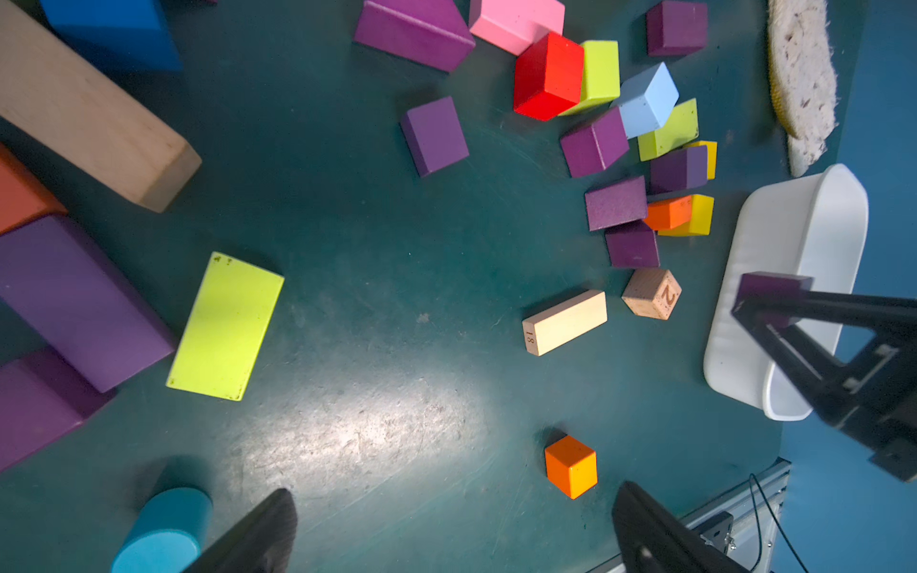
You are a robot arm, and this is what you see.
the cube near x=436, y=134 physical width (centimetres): 3
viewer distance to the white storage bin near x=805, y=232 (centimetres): 30
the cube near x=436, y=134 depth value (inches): 7
